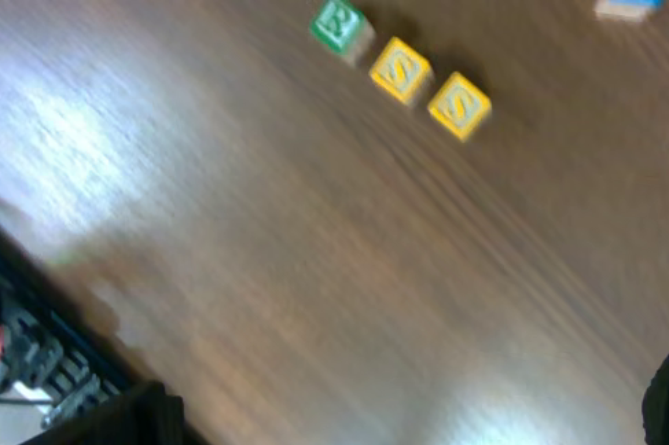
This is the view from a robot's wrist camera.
Before I do anything, I need to know how wide the yellow-edged block at (x=459, y=107) is. Measure in cm. Return JSON.
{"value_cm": 3.3}
How far is the yellow-edged block at (x=459, y=107) from me, looking through this camera in cm? Return JSON.
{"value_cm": 29.4}
